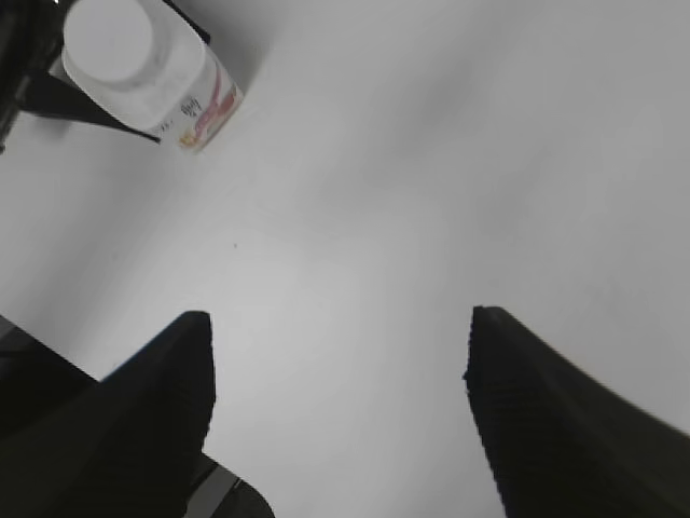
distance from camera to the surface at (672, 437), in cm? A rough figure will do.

Roughly 7 centimetres

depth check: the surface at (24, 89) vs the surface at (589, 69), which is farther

The surface at (589, 69)

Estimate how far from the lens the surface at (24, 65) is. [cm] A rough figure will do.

Roughly 28 centimetres

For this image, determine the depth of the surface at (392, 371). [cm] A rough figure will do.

Roughly 37 centimetres

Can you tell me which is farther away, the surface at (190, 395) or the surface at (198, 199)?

The surface at (198, 199)

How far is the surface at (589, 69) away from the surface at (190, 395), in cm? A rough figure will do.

Roughly 34 centimetres

